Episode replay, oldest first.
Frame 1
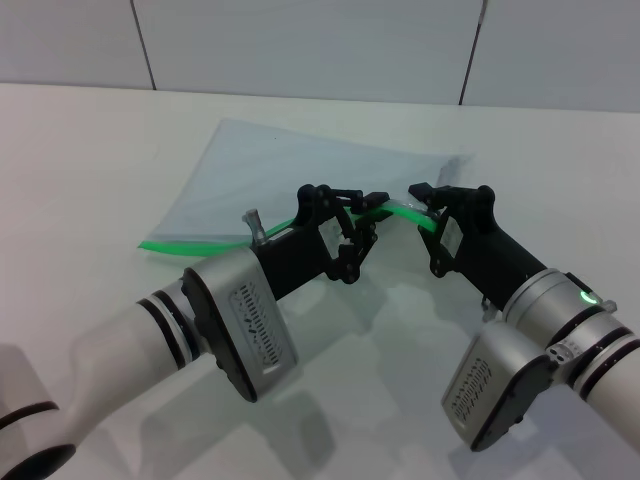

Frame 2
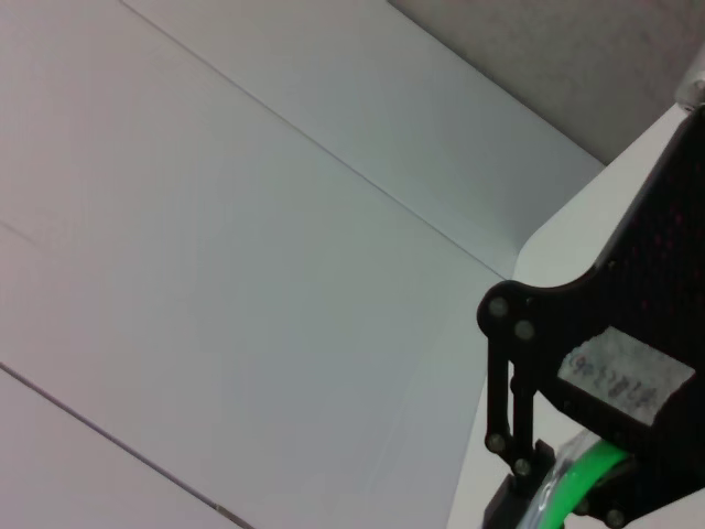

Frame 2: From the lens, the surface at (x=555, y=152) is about 870 mm away.
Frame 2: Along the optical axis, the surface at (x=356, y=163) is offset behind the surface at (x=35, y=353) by 252 mm.
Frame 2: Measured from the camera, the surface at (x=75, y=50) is 588 mm away.
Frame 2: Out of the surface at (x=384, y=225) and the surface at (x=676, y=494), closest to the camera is the surface at (x=676, y=494).
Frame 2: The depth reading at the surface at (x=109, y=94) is 580 mm.
